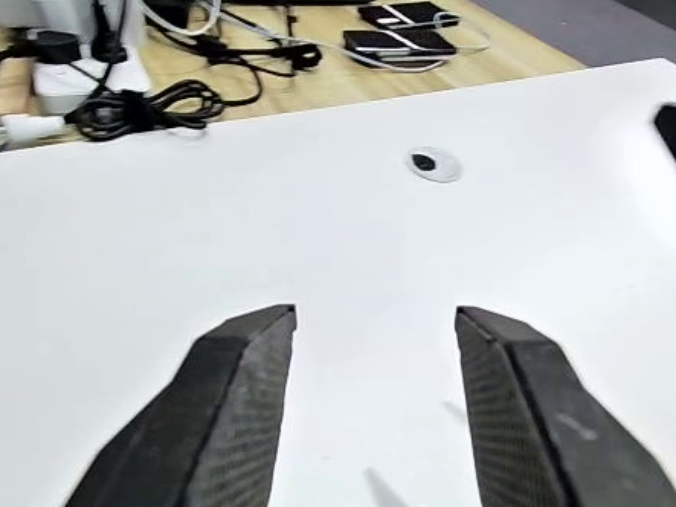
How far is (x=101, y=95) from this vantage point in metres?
0.44

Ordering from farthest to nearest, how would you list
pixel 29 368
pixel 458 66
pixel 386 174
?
pixel 458 66 > pixel 386 174 > pixel 29 368

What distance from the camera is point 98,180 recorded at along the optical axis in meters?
0.39

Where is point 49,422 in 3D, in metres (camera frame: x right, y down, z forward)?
(-0.146, 0.087, 0.242)

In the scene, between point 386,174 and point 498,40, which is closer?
point 386,174

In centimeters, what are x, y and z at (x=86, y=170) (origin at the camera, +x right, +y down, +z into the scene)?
(-19.6, -6.3, 39.2)

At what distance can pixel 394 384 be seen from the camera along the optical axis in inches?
10.96

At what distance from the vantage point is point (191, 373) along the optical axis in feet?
0.23

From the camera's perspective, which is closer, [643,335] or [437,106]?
[643,335]

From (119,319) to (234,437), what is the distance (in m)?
0.26

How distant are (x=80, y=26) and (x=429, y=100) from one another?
14.50 inches

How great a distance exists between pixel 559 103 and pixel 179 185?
0.51 metres

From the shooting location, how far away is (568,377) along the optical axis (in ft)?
0.21

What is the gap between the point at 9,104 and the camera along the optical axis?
0.45m

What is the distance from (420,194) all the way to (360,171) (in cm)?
6.1

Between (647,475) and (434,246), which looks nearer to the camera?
(647,475)

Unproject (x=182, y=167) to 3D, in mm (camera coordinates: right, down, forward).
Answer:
(-129, -71, 414)

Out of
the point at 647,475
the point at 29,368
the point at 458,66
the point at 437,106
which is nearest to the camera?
the point at 647,475

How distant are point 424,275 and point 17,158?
32.8 centimetres

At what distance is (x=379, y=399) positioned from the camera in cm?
26.9

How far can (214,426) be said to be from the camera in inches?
2.37

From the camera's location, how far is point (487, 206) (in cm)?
43.6

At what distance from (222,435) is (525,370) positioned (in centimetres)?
4.4
